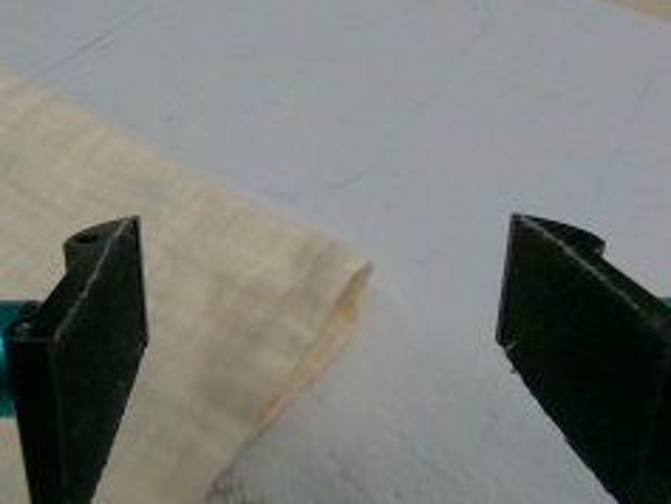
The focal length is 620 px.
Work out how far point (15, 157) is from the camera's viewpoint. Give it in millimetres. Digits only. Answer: 208
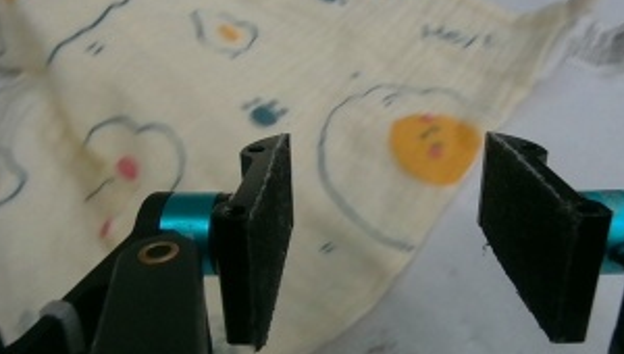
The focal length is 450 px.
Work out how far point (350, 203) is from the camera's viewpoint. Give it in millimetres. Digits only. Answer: 162
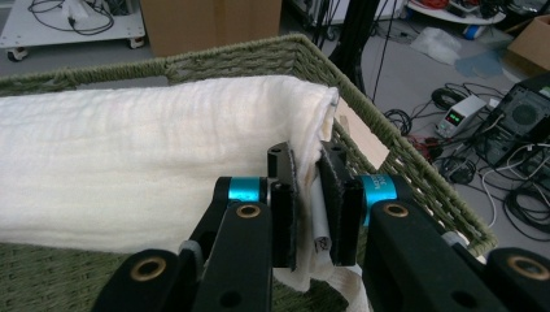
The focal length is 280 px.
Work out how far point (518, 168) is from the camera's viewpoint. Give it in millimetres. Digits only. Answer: 1259
